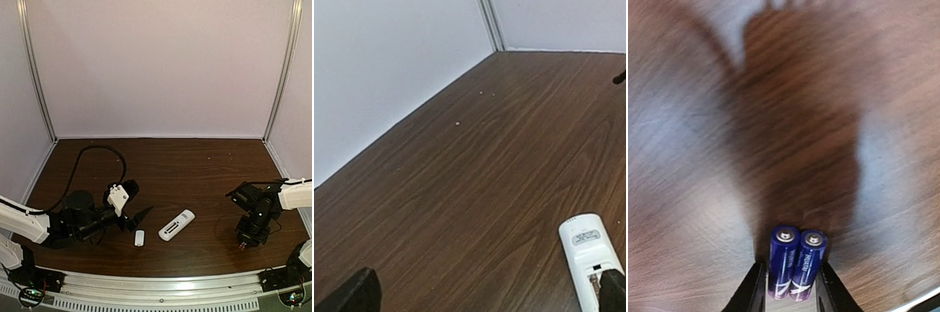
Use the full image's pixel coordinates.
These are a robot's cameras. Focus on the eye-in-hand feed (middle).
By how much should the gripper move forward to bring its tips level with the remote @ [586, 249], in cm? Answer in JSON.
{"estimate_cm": 12.7}
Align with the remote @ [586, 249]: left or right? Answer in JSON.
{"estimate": "right"}
